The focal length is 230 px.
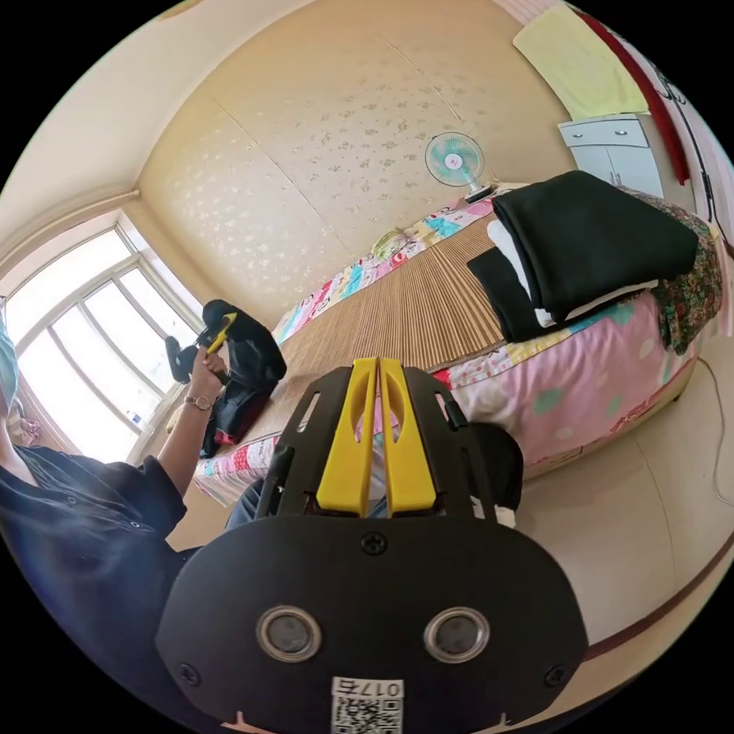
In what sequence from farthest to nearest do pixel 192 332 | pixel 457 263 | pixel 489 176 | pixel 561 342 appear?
1. pixel 192 332
2. pixel 489 176
3. pixel 457 263
4. pixel 561 342

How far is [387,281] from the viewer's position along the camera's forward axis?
1.026 m

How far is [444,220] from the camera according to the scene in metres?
1.258

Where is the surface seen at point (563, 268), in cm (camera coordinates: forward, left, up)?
(21.9, -26.0, 13.0)

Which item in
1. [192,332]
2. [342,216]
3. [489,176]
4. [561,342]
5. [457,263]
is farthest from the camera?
[192,332]

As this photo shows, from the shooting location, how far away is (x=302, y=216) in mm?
1666

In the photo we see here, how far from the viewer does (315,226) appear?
1.720m

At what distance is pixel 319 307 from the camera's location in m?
1.528

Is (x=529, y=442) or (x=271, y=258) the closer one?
(x=529, y=442)

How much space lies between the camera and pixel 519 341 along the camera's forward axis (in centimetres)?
32.7

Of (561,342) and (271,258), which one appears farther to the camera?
(271,258)

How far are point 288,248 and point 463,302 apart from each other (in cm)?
188.4

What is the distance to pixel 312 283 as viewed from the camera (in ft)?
6.792

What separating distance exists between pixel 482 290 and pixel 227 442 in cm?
103.7

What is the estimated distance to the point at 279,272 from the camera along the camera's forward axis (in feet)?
6.630

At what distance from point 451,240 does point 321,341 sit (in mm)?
729

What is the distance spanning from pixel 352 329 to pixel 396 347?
330 mm

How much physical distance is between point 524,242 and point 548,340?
156 millimetres

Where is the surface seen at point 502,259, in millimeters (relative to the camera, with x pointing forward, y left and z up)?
(439, -311, 249)

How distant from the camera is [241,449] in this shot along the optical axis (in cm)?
70.6

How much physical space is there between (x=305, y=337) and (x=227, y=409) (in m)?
0.556

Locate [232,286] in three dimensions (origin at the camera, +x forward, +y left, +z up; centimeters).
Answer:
(213.8, 144.2, 86.0)
